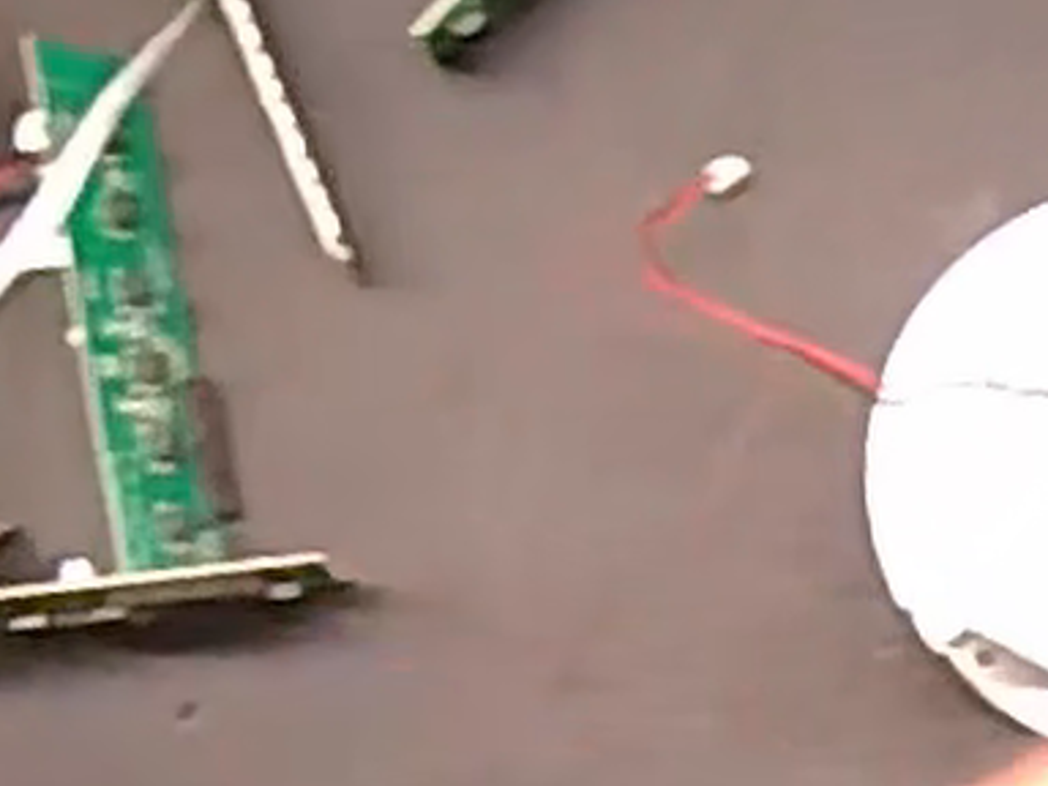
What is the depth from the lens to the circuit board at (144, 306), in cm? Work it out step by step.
Opposite edges: (80, 48), (181, 566)
Actual size parallel to the image plane ≈ 7.9 cm
Size in pixels = sqrt((181 - 80)^2 + (566 - 48)^2) = 528 px
Focal length ≈ 2200 px
Distance from the camera = focal length * actual size / size in pixels = 2200 * 7.9 / 528 = 32.9 cm
